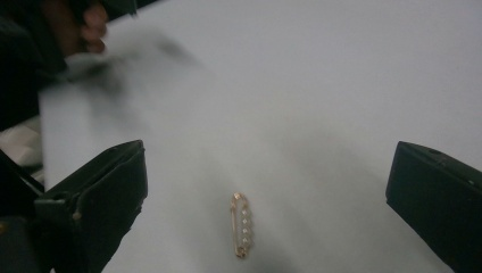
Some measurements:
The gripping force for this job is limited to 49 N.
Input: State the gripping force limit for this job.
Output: The gripping force limit is 49 N.
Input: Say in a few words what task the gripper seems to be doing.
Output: Picking up a small pin
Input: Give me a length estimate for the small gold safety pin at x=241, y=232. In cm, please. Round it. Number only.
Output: 4
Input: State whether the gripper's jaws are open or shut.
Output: Open
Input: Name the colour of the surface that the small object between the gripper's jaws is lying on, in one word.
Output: White
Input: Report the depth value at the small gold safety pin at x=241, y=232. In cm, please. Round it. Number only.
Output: 15
